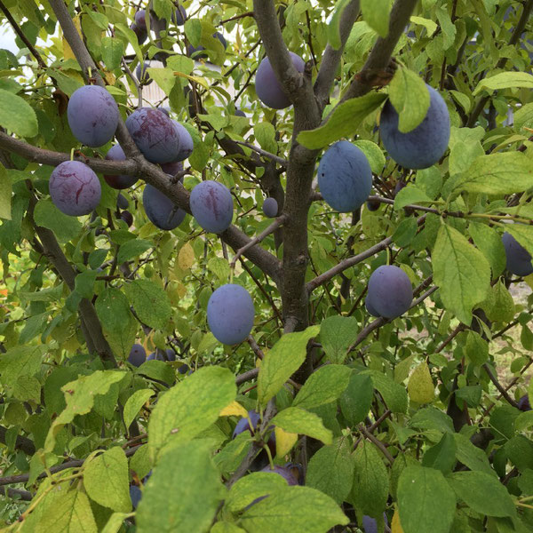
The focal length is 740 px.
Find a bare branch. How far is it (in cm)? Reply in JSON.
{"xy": [258, 239], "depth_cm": 53.8}
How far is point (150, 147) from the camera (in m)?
0.62
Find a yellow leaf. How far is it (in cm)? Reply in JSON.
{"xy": [66, 44], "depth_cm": 75.3}
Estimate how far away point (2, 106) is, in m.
0.47
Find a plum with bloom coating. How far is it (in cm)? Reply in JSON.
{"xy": [418, 138], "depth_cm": 46.5}
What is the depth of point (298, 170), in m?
0.53
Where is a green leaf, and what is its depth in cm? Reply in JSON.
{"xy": [459, 273], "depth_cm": 45.7}
